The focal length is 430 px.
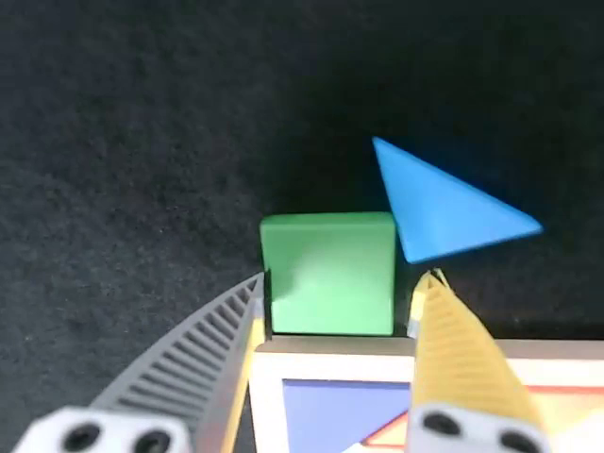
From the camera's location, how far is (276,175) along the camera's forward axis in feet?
0.387

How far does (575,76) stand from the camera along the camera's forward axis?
0.101 m

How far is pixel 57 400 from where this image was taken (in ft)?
0.533

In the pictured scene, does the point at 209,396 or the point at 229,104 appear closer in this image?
the point at 209,396

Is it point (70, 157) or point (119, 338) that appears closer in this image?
point (70, 157)

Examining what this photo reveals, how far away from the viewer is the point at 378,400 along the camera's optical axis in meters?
0.133

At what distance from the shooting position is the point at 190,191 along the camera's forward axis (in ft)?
0.402

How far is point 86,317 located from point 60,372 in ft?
0.095

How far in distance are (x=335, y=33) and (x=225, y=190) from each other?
50mm

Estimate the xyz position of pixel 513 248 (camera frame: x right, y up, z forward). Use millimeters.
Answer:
(61, -8, 119)

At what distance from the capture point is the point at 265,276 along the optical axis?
0.118 m

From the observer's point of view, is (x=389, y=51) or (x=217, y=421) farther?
(x=389, y=51)

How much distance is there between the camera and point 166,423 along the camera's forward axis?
2.81 inches

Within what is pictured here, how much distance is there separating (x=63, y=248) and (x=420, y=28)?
120mm

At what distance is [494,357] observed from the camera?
9.1cm

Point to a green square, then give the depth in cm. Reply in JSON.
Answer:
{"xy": [329, 274], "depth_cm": 11.5}

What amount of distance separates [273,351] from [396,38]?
0.094m

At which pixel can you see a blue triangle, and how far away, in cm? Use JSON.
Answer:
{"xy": [444, 209], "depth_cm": 10.8}

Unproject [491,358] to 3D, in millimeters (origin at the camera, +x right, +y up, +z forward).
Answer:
(42, -29, 91)
